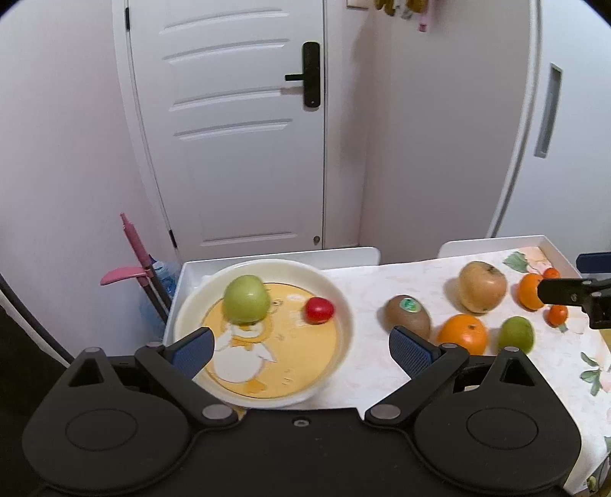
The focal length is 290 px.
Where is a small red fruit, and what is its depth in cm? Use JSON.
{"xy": [319, 310], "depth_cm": 32.0}
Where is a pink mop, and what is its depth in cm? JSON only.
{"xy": [137, 247], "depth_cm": 44.5}
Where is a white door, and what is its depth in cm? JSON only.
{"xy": [237, 134], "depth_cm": 106.0}
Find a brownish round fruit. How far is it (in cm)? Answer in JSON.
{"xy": [482, 286], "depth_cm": 30.6}
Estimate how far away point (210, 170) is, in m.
1.147
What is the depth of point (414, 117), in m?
0.713
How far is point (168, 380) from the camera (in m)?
0.072
